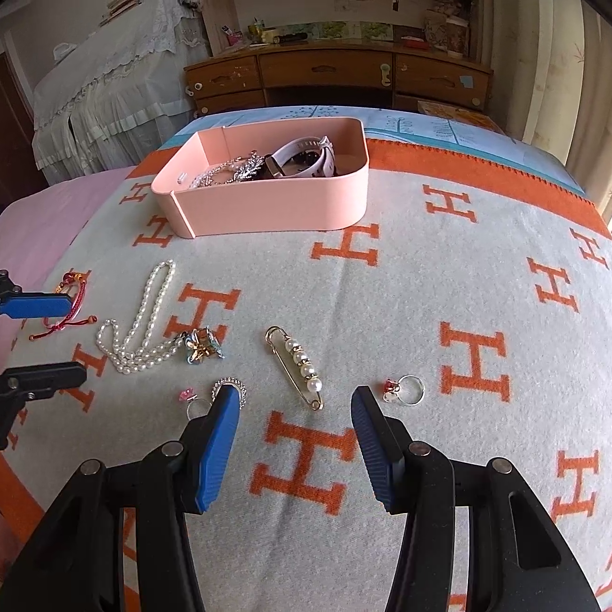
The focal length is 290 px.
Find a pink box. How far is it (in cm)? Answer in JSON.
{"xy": [283, 208], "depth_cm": 19.5}
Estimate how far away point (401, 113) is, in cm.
33.9
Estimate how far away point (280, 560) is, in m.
0.106
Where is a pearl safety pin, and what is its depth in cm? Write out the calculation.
Pixel: (299, 368)
Edges: (285, 375), (310, 359)
Apparent span = √((310 − 285)² + (375 − 359)²) = 30 px
Real span ≈ 1.6 cm
Distance from the camera = focal length × real span / apparent span = 290 × 1.6 / 30 = 15.5 cm
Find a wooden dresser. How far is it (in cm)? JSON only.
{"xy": [339, 81], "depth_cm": 75.1}
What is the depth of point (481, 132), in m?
0.303
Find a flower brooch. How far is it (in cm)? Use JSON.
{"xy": [203, 349], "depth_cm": 16.0}
